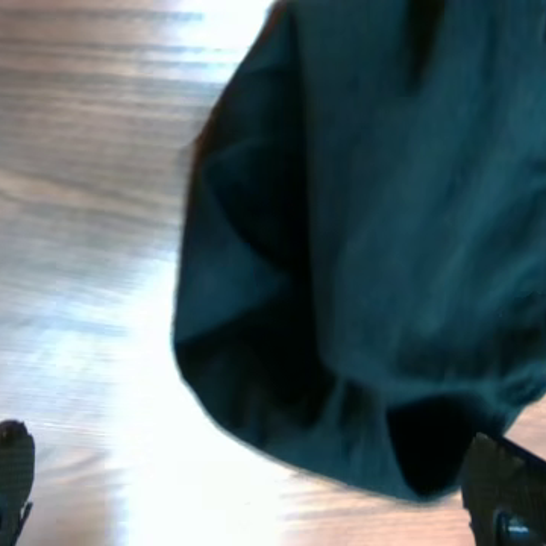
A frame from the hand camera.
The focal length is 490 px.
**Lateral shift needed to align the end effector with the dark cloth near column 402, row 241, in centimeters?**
Roughly 5.0 centimeters to the right.

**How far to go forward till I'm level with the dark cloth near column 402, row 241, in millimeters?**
I'd say 82 millimeters.

